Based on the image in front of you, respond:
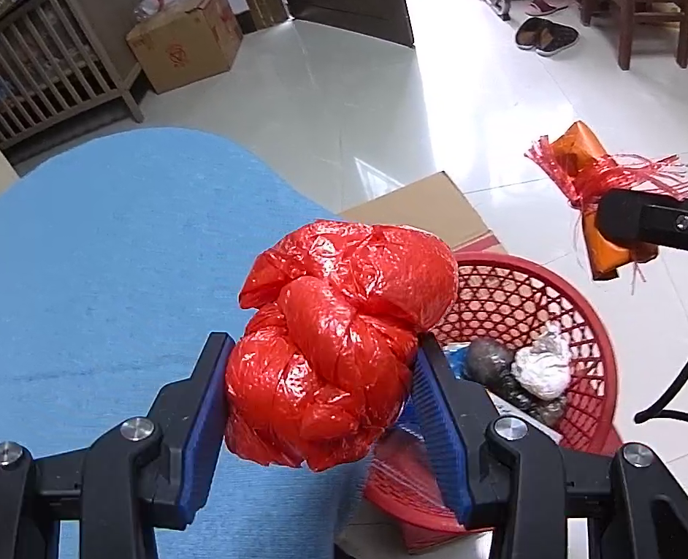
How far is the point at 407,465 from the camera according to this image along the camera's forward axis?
1.113 feet

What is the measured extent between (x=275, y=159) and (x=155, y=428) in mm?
1530

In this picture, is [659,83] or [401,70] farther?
[401,70]

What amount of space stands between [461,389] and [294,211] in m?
0.366

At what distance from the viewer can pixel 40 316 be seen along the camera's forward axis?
0.445 meters

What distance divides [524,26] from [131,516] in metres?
2.030

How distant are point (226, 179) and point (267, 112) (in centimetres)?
137.0

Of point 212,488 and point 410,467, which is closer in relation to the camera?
point 212,488

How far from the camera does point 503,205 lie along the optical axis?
45.27 inches

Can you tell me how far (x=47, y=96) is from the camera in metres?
1.843

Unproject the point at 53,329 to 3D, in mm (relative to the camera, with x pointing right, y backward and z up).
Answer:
(-323, -427, -64)

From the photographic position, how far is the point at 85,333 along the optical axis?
410mm

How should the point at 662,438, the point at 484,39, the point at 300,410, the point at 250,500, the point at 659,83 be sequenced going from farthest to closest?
the point at 484,39, the point at 659,83, the point at 662,438, the point at 250,500, the point at 300,410

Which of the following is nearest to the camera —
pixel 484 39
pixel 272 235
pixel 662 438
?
pixel 272 235

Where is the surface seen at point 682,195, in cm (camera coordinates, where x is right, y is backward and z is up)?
(12.5, -12.8, 2.6)

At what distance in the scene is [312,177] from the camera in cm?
141.4

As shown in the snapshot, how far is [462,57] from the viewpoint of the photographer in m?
1.617

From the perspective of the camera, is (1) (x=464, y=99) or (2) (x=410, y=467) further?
(1) (x=464, y=99)

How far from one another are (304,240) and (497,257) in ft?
1.140

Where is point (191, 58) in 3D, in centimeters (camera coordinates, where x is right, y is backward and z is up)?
(-77.1, -198.4, 111.3)

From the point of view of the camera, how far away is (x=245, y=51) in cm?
217.1

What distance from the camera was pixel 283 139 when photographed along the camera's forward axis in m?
1.584

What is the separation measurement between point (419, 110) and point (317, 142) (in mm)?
379
